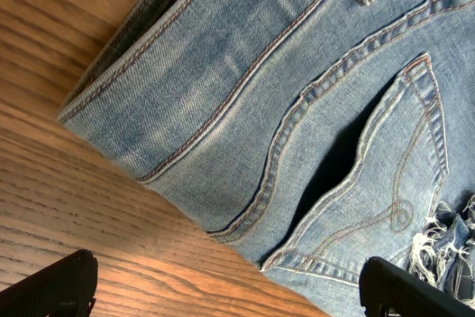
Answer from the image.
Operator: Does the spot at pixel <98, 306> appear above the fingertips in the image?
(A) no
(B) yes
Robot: A
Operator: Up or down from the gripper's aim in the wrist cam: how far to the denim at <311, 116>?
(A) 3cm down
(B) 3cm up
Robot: B
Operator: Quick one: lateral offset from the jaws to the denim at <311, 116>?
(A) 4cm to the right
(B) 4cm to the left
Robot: A
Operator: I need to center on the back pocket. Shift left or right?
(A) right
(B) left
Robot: A
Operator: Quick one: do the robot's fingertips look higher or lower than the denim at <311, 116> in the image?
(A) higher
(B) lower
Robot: B
